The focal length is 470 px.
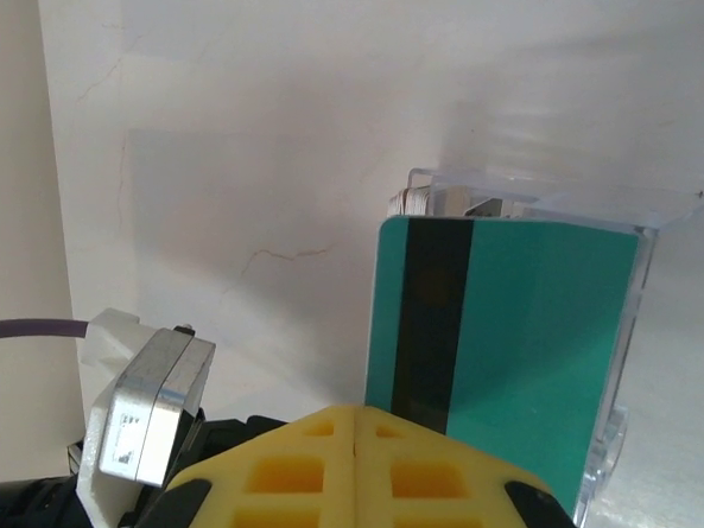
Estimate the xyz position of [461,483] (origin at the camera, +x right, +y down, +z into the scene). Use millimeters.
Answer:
(16, 31, 66)

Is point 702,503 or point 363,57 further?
point 363,57

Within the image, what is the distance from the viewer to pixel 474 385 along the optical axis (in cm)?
8.9

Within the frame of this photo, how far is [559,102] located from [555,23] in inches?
1.11

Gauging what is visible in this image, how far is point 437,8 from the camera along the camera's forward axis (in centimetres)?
19.7

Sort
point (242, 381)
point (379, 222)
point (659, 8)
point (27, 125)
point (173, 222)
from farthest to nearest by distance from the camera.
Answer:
point (27, 125), point (173, 222), point (242, 381), point (379, 222), point (659, 8)

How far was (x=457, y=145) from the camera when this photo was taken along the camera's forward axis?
20.0 cm

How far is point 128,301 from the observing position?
476 millimetres

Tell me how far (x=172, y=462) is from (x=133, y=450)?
0.018 meters

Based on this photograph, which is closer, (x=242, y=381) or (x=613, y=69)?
(x=613, y=69)

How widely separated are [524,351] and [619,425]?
4.57 inches

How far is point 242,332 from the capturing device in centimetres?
33.9

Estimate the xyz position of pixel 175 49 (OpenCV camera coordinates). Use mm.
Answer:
(-131, -160, 342)

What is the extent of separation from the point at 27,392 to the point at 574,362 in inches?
31.07

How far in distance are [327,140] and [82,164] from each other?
0.386 metres

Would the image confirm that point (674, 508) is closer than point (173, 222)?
Yes

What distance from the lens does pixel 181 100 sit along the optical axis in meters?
0.347

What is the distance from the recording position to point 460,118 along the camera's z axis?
0.650 ft

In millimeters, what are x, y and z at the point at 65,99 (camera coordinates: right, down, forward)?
(-318, -184, 512)

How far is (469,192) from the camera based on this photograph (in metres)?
0.200

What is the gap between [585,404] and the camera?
0.090 meters

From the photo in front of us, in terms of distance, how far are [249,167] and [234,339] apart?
0.130 metres

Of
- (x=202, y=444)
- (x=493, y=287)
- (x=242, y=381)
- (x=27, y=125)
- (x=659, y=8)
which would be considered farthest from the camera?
(x=27, y=125)
